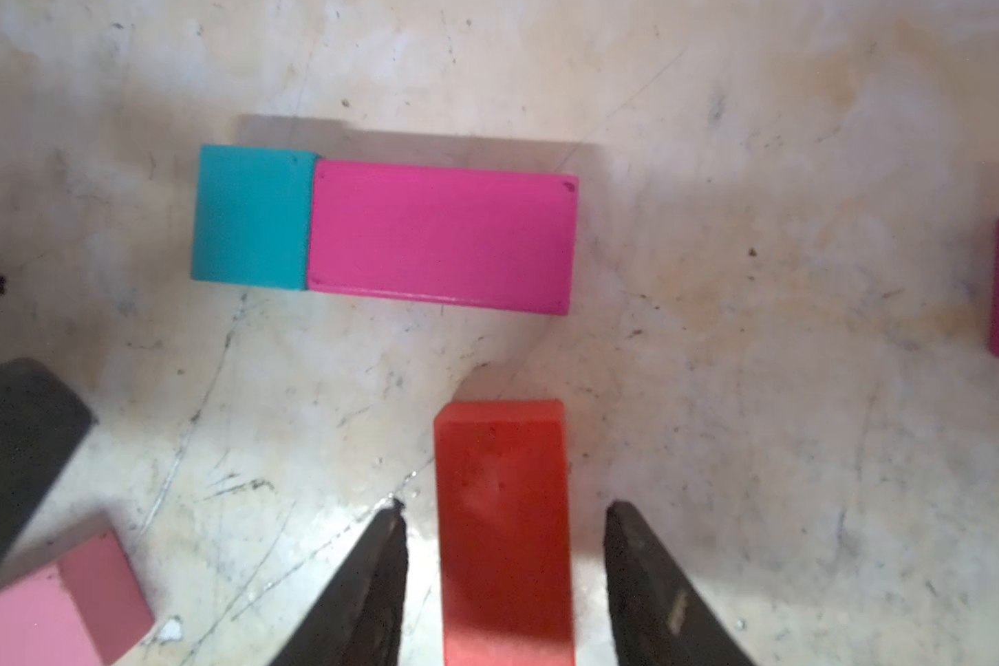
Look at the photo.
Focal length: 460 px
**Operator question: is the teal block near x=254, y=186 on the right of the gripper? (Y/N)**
N.

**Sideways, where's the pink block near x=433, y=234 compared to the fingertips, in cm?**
Left 1.5 centimetres.

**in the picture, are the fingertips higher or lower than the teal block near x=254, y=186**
Lower.

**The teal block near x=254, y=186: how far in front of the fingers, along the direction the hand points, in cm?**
4.3 centimetres.

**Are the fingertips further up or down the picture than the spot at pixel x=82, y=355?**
Down.

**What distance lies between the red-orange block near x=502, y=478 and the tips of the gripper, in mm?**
13 millimetres.

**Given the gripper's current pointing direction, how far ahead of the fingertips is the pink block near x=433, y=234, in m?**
0.034 metres.

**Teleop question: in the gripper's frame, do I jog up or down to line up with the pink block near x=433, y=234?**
Up.

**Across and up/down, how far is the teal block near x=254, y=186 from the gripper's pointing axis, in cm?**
Left 5.7 centimetres and up 5.9 centimetres.

